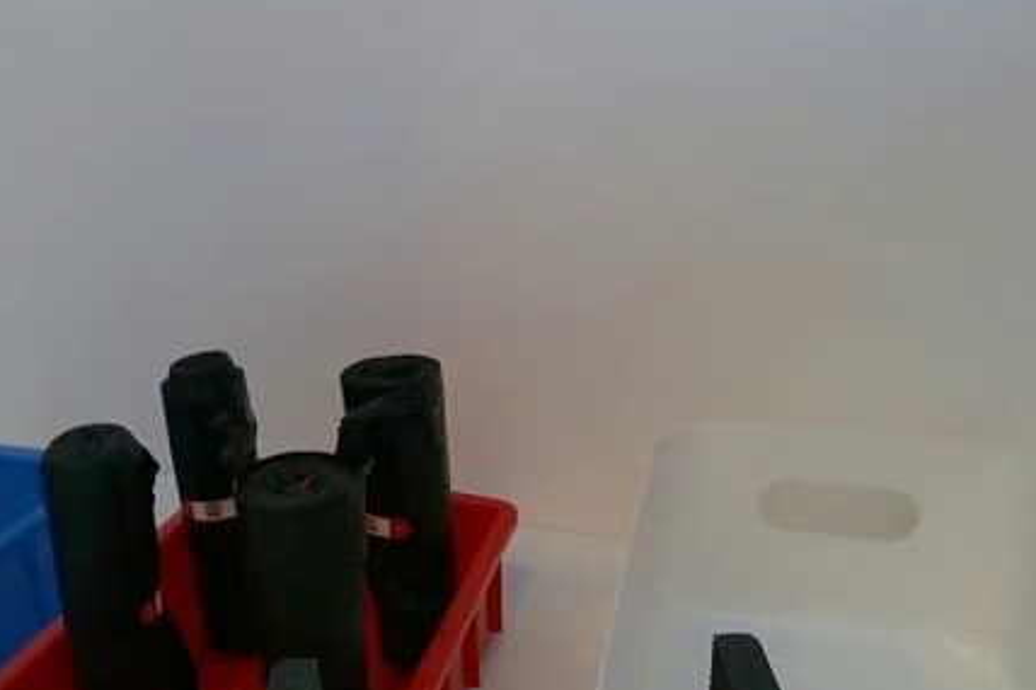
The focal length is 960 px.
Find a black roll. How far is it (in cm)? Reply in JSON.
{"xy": [393, 395], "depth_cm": 43.1}
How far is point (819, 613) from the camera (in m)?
0.52
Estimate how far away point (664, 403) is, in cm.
57.5
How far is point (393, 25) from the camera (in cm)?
53.6
